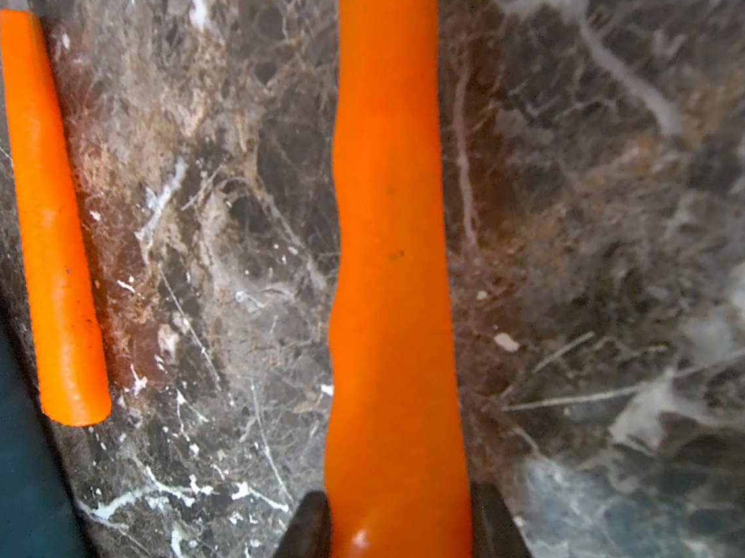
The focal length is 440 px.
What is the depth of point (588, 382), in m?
0.09
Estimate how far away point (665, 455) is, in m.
0.09
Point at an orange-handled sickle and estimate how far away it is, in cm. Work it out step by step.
Position in the image: (55, 256)
Edges: (19, 221), (77, 213)
Size in the image = sqrt((77 - 19)^2 + (221 - 213)^2) = 59 px
True size: about 2.0 cm
Depth = focal length * true size / size in the image = 440 * 2.0 / 59 = 14.9 cm
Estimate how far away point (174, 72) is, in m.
0.13
